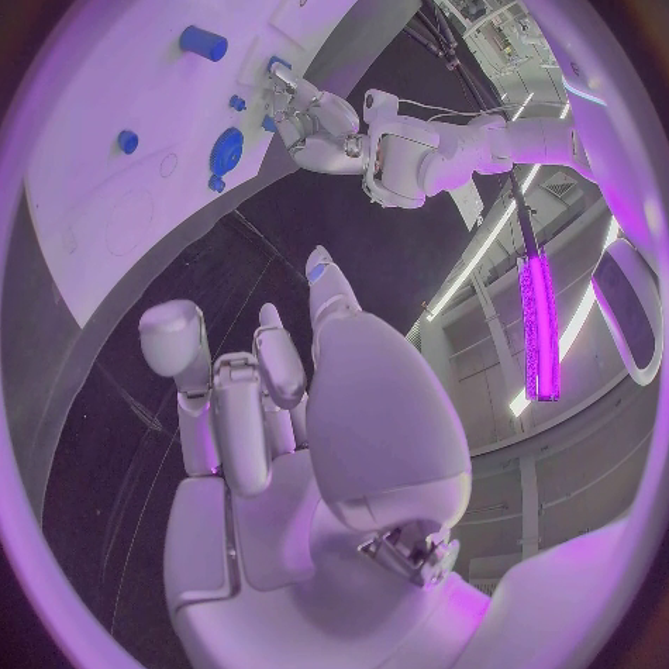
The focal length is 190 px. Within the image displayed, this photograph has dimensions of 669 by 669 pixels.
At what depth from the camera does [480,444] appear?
1.92 m

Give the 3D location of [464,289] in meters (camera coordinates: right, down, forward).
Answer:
(2.294, -0.636, 2.872)

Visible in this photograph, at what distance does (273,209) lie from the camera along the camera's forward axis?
900 millimetres

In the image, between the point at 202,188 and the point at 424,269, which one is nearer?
the point at 202,188

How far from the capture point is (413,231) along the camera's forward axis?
1047 millimetres

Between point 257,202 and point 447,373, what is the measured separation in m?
2.61

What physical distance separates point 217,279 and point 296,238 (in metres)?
0.46

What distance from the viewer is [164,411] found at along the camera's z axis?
0.49 m

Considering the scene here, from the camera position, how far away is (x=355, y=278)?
111.9 cm

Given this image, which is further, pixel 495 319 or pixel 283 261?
pixel 495 319

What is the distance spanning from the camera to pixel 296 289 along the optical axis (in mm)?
1035

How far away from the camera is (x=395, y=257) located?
109.7 centimetres

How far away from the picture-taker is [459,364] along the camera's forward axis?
232.4cm

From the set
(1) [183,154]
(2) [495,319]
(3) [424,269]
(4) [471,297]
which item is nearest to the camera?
(1) [183,154]

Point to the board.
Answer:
[97,166]

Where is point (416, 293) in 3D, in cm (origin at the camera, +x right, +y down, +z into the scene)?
(55.1, -22.0, 119.9)

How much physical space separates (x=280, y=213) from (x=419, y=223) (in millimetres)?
817

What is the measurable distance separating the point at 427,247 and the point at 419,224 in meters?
0.13
